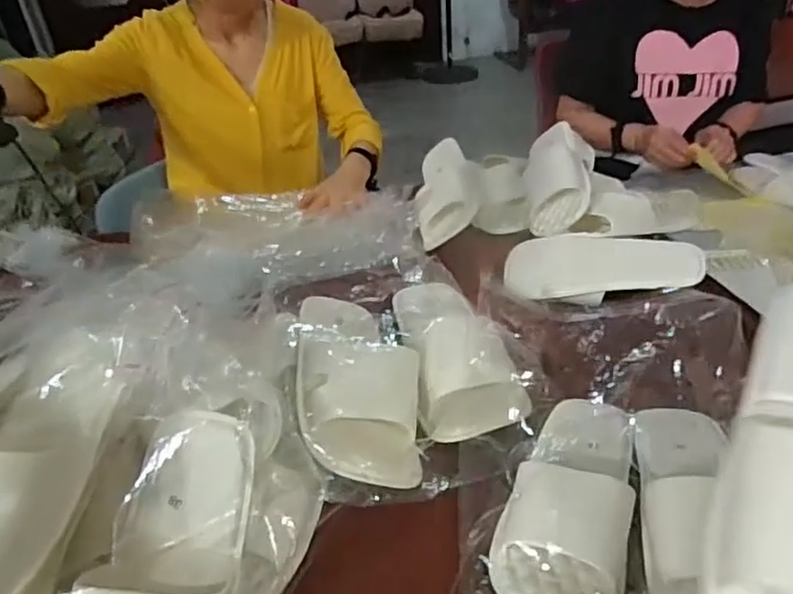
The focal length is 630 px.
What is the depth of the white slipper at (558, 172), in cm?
91.7
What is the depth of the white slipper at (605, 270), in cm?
79.0
